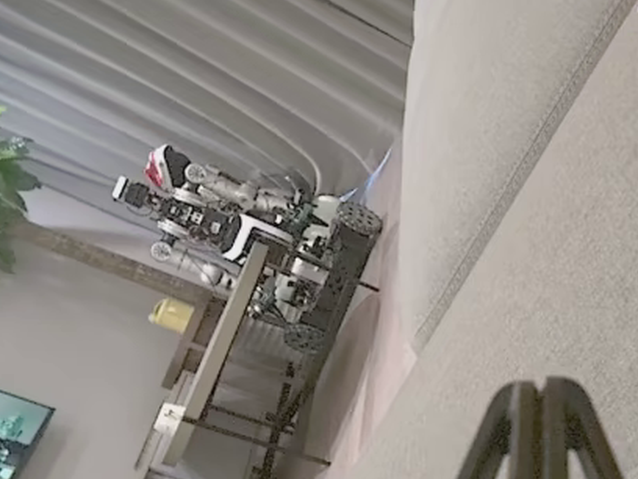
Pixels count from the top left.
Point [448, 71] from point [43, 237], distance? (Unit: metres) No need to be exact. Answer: 3.30 metres
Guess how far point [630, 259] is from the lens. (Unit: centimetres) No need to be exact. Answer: 28 centimetres
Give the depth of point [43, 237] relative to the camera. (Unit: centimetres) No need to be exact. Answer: 400 centimetres
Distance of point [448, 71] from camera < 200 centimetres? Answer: yes
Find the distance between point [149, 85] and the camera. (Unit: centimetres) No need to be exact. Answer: 432 centimetres
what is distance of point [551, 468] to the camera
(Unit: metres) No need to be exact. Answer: 0.08 metres
